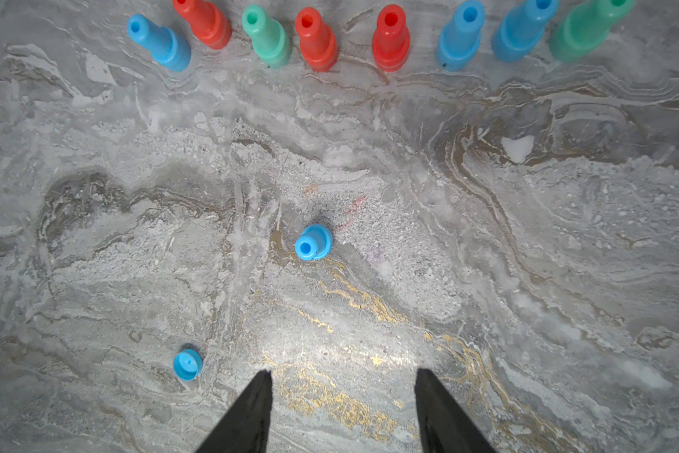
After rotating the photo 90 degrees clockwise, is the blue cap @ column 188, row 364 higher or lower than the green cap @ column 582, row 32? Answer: higher
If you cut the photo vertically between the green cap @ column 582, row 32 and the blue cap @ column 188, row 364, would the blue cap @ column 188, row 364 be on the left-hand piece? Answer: yes
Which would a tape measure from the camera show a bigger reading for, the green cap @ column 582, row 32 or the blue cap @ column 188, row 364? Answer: the blue cap
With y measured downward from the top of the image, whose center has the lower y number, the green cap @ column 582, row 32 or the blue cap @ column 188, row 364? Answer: the green cap
